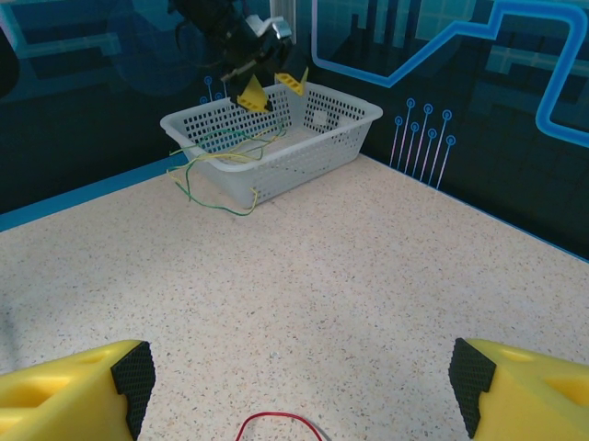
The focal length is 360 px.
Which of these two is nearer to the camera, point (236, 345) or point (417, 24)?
point (236, 345)

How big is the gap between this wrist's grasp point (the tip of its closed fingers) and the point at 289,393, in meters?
0.30

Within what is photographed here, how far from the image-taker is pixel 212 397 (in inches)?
14.08

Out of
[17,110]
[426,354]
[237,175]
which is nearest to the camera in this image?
[426,354]

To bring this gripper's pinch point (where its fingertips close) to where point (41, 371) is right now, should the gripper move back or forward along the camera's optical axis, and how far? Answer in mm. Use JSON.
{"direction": "back", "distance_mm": 19}

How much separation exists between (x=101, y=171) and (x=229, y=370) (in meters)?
0.52

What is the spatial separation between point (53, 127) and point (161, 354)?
46.7 cm

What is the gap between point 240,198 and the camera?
58.2 cm

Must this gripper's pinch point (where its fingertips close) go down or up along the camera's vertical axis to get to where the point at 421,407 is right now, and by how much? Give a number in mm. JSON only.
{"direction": "down", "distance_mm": 143}

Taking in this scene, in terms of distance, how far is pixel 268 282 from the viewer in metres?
0.48

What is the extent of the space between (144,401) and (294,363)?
0.32 m

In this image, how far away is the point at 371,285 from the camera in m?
0.47

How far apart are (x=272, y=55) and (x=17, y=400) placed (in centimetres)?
48.7

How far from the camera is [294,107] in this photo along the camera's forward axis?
2.688 ft

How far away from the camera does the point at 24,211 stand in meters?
0.63

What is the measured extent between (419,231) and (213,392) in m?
0.37

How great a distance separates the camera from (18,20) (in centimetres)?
52.7

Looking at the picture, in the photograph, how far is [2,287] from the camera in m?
0.48

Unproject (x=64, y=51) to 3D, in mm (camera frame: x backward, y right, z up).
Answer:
(-578, -374, 280)

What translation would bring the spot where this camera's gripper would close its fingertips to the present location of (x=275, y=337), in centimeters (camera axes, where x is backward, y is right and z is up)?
(-31.8, -2.4, -9.5)

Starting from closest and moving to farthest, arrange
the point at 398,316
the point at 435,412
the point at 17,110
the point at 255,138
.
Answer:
the point at 435,412
the point at 398,316
the point at 17,110
the point at 255,138

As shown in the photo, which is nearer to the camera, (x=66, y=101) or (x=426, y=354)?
(x=426, y=354)

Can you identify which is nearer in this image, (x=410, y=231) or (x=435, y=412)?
(x=435, y=412)

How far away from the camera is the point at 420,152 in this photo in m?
0.67

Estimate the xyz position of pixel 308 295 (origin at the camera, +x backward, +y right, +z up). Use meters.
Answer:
(-0.459, 0.016, -0.091)

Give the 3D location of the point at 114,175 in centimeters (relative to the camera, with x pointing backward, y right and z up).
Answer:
(-71.9, -36.4, 9.7)

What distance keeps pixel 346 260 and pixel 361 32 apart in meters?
0.44
